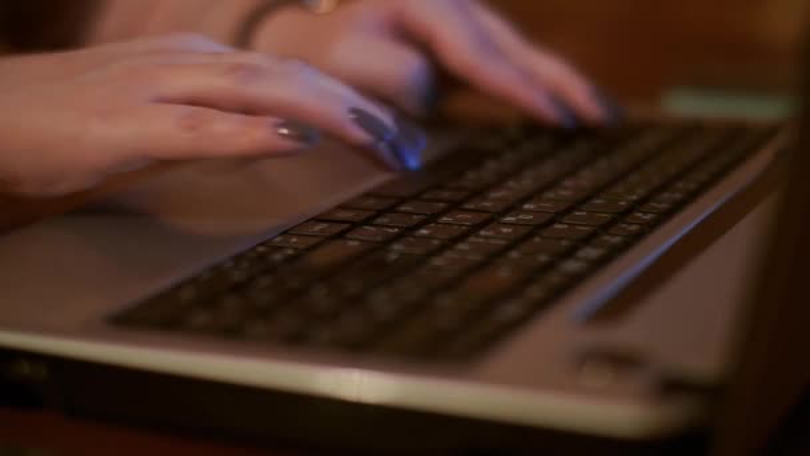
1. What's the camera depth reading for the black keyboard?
~17.1 inches.
